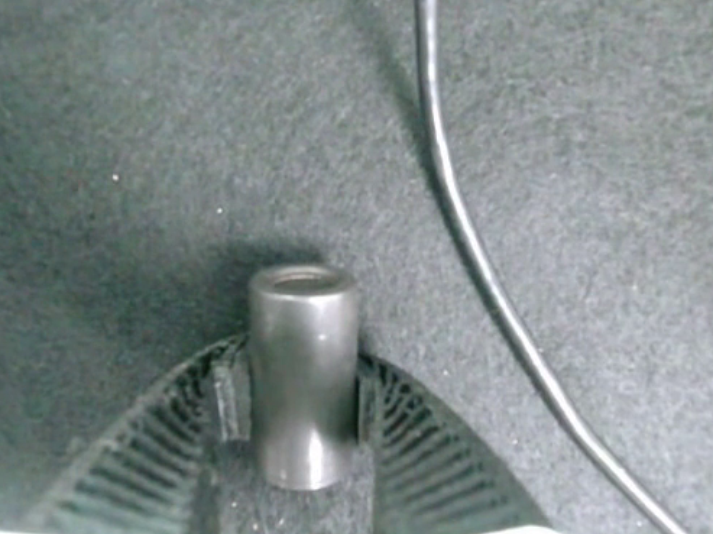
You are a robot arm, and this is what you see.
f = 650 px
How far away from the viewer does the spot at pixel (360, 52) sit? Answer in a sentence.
I'd estimate 121 mm.
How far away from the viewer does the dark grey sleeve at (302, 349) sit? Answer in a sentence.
I'd estimate 108 mm.
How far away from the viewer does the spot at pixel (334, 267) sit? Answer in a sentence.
I'd estimate 120 mm.
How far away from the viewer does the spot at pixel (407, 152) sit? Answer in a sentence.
I'd estimate 123 mm.
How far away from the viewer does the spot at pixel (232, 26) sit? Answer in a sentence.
I'd estimate 120 mm.
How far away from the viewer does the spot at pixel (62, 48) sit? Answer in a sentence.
I'd estimate 120 mm.
